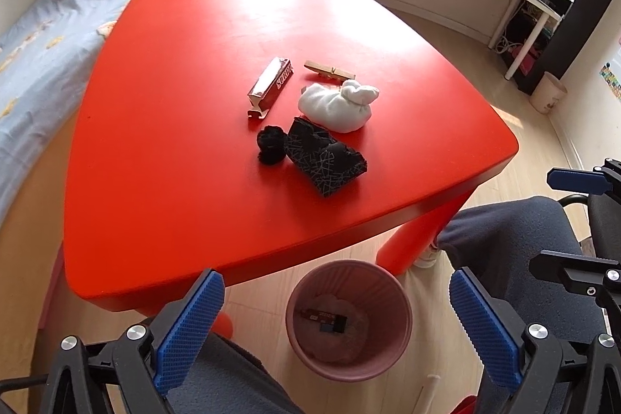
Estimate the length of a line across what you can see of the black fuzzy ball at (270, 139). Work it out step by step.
Real span ≈ 3.2 cm
Edge pixels: (269, 165), (272, 125)
Apparent span = sqrt((272 - 269)^2 + (165 - 125)^2) = 40 px
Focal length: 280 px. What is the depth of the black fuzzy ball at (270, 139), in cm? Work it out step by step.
Depth = focal length * real span / apparent span = 280 * 3.2 / 40 = 22.4 cm
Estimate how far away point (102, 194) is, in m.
0.18
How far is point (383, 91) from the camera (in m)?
0.30
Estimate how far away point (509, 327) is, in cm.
6.9
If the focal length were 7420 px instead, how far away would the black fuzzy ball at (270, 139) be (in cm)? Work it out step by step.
Depth = focal length * real span / apparent span = 7420 * 3.2 / 40 = 593.6 cm
